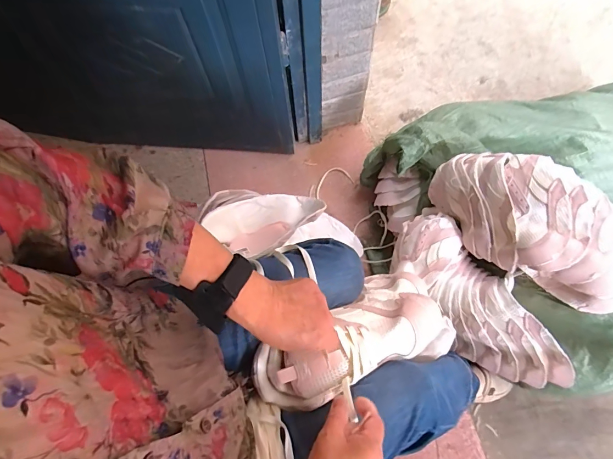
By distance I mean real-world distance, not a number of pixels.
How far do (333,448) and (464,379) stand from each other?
41.4 centimetres

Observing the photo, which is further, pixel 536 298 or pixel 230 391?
pixel 536 298

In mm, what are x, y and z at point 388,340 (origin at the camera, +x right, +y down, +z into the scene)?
(100, 136, 428)

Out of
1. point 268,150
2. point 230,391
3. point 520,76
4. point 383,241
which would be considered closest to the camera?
point 230,391

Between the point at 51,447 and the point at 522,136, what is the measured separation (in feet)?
3.003

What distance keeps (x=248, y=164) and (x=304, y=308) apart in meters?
0.765

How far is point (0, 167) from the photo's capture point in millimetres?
218

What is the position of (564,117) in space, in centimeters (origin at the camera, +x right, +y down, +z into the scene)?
(57.7, -25.0, 77.7)

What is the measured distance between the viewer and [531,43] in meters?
1.303

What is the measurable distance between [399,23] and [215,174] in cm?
93.7

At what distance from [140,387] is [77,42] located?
2.438ft

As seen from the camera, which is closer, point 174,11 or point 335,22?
point 174,11

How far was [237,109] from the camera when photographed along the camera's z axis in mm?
913

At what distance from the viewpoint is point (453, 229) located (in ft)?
2.332

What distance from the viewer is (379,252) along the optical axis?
36.36 inches

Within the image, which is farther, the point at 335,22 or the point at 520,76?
the point at 520,76

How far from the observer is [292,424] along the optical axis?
406mm

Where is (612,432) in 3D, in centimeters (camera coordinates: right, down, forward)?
(70.4, 46.9, 80.2)

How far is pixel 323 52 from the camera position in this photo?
0.807 m

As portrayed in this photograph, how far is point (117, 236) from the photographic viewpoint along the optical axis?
27.6 cm

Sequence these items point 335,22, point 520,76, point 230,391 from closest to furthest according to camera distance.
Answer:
point 230,391 < point 335,22 < point 520,76

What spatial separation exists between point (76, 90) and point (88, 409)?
879 millimetres

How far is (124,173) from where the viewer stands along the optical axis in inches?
11.31
